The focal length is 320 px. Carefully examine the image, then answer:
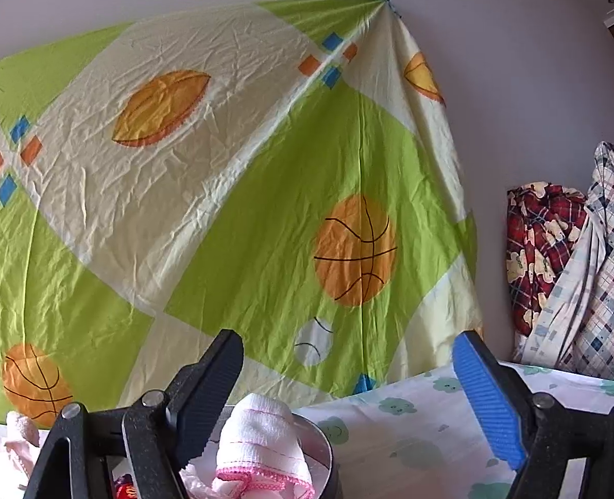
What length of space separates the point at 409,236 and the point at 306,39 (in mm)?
393

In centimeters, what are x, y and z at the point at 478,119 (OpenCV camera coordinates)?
(37.0, -28.9, 57.8)

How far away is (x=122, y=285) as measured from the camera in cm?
37.1

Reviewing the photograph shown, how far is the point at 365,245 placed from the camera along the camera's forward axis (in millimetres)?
475

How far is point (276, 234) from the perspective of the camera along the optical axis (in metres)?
0.452

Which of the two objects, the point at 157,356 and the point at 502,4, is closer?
the point at 157,356

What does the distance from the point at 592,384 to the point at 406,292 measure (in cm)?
32.0

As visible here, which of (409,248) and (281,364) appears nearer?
(281,364)

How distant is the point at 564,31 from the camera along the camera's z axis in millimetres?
774

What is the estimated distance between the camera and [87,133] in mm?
363

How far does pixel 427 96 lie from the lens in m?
0.510

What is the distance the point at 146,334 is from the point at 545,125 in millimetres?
1047

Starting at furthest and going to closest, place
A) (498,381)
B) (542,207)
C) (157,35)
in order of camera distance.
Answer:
(542,207), (157,35), (498,381)

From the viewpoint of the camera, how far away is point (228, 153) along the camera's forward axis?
0.427 meters

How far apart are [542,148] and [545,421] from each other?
2.878 ft

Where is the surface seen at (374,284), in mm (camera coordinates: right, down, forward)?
(103, 53, 475)

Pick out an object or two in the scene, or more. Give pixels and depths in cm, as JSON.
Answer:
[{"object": "round tin", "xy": [329, 485], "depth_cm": 16.1}]

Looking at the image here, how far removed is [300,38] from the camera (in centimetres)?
47.1
